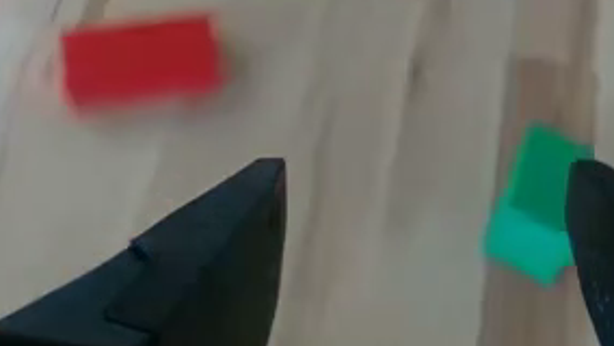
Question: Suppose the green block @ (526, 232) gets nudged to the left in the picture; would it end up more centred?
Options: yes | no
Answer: yes

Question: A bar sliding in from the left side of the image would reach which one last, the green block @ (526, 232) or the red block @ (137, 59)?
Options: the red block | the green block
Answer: the green block

